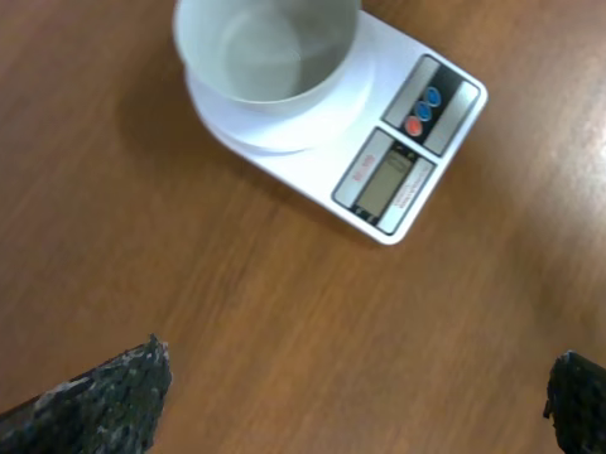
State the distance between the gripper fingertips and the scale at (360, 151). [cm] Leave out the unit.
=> 23.8
